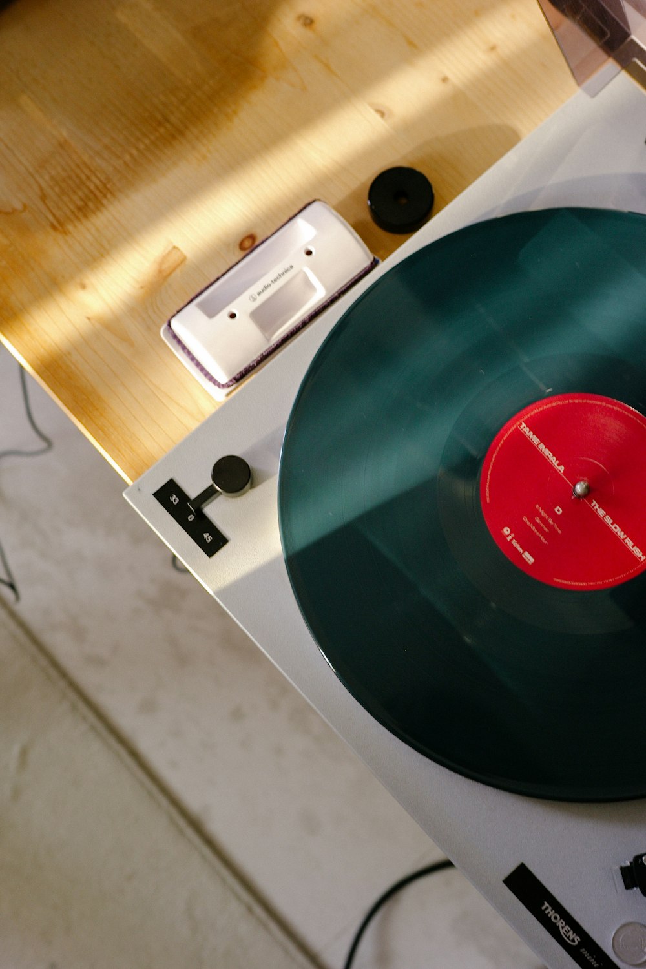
Looking at this photo, what's the depth of the black puck @ <400, 199>?
Answer: 57.6 centimetres
Q: distance between the speed selector knob @ <226, 480> and the black nameplate @ <190, 517>?
Answer: 2.8 centimetres
Between the black nameplate @ <190, 517> and the point at <231, 124>, which is at greater depth?
Answer: The point at <231, 124>
I'm wondering how far the point at <231, 124> is from the black puck @ <400, 199>.
Answer: 11.5 centimetres
Estimate depth: the speed selector knob.
Answer: 50.9 centimetres
Depth reading at the point at <368, 378>?
Answer: 50.5 centimetres
Please compute the straight-line distance between the point at <368, 378> and the point at <420, 14>.
Answer: 25.6 centimetres
